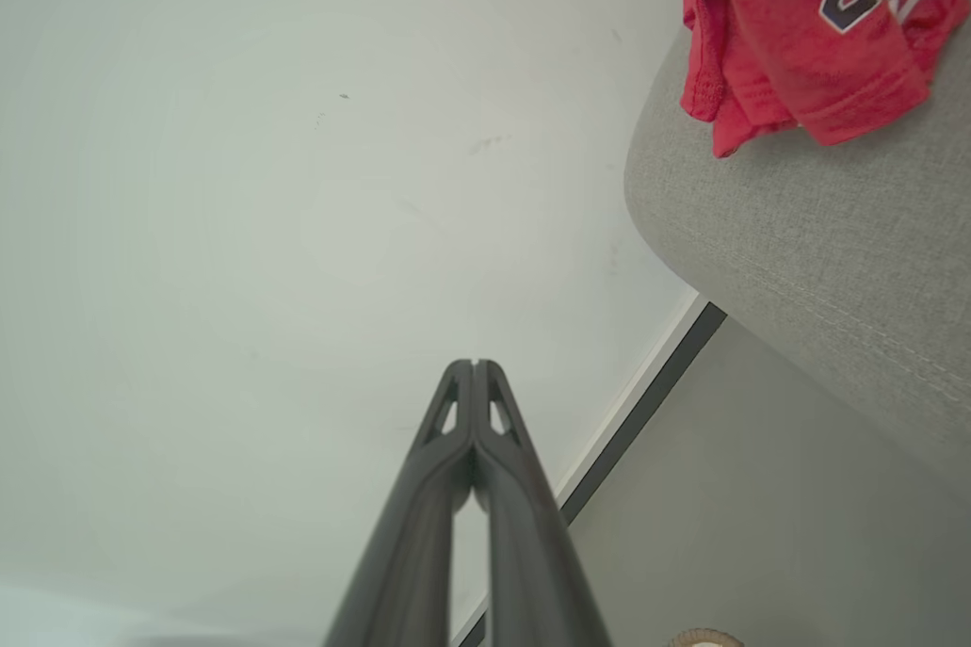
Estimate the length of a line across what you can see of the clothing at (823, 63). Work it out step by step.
Actual span ≈ 9.8 cm
Edges: (688, 63), (937, 63)
Apparent span = 937 - 688 = 249 px
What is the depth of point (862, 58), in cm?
15.8
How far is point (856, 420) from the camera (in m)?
0.47
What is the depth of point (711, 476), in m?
0.62
